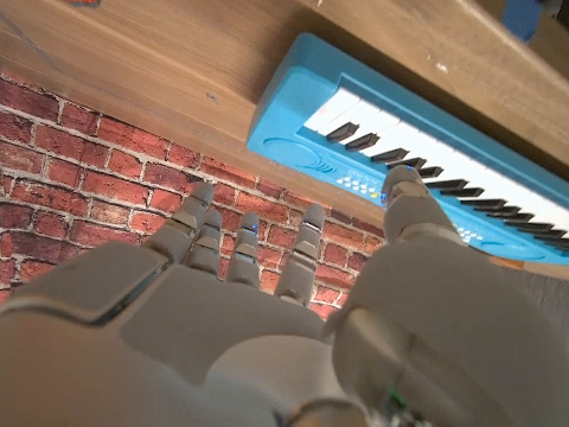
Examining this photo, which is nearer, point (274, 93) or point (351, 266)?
point (274, 93)

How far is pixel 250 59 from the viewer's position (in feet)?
0.738

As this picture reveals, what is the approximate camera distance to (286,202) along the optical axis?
0.882 m

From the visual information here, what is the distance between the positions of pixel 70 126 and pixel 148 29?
652mm

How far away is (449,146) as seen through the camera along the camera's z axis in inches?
7.80

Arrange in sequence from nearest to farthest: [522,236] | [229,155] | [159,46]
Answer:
[159,46] → [522,236] → [229,155]

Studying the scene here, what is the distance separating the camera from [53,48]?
34.5 cm

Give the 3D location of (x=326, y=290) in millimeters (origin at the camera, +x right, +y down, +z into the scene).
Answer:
(139, 239, 889)

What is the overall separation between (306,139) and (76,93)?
0.623 m

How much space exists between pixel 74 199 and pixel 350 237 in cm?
85.9

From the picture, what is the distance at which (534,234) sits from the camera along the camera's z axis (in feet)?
1.088

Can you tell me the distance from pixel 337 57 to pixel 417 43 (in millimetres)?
44

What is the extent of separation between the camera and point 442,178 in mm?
246

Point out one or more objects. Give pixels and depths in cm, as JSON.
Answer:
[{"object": "piano", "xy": [440, 131], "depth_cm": 19.0}]

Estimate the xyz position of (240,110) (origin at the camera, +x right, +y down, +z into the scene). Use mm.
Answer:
(-59, -123, 344)

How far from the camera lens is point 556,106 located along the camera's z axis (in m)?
0.171

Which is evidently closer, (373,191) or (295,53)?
(295,53)

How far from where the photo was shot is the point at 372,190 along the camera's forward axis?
30.1cm
